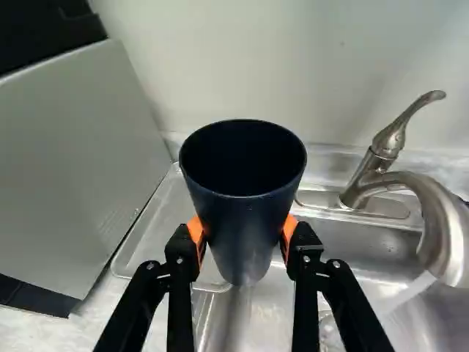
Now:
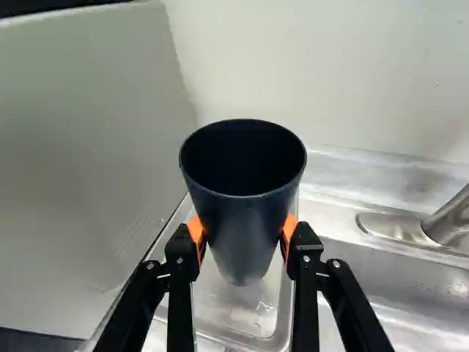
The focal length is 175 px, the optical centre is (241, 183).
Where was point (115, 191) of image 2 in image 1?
[94, 185]
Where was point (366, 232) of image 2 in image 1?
[300, 204]
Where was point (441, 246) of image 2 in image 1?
[353, 209]
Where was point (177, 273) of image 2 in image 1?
on the gripper
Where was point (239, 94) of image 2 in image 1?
[194, 103]
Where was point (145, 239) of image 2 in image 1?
[122, 225]
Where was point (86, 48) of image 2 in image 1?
[64, 84]
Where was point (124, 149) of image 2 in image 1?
[98, 154]
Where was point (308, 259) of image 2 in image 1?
on the gripper
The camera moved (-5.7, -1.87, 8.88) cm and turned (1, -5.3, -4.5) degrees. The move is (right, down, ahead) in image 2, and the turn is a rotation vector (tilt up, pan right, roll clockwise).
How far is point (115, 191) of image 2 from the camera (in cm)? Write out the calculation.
Match in image 1: (94, 185)
Lens distortion: small
With the camera's turn undone = (94, 185) rotated by (-1, 5.3, 4.5) degrees = (120, 178)
Shift in y = 178 − 191 = -13 px
Pixels from centre = 178 − 183 = -5 px
Depth = (focal length × move down − pixels from centre × move ahead) / shift = (175 × (-1.87) − (-5) × 8.88) / (-13) = (-327.25 − (-44.4)) / (-13) = -282.85 / (-13) = 21.8 cm
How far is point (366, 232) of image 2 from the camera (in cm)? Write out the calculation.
Match in image 1: (300, 204)
Lens distortion: small
With the camera's turn undone = (300, 204) rotated by (-1, 5.3, 4.5) degrees = (317, 213)
Shift in x = 317 − 366 = -49 px
Pixels from centre = 317 − 241 = 76 px
Depth = (focal length × move right − pixels from centre × move ahead) / shift = (175 × (-5.7) − 76 × 8.88) / (-49) = (-997.5 − 674.88) / (-49) = -1672.38 / (-49) = 34.1 cm
